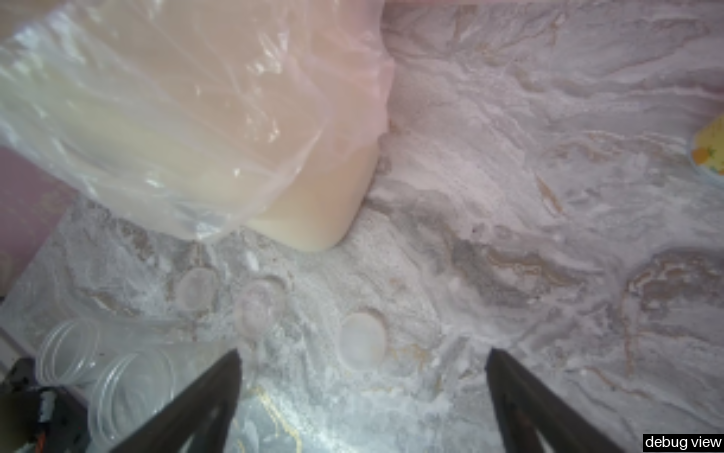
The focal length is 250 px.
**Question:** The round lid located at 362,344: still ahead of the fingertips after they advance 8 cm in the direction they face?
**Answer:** yes

